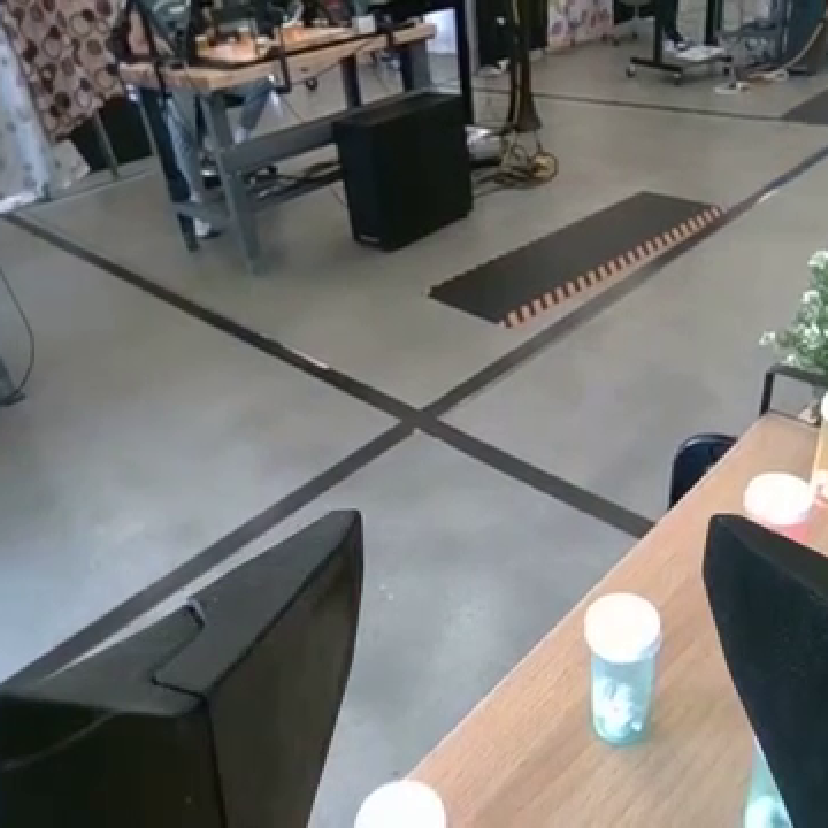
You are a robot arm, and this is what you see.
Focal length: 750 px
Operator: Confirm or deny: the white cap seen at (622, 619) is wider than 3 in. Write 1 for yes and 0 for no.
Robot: 0
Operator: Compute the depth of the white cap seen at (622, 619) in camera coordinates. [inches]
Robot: 11.0
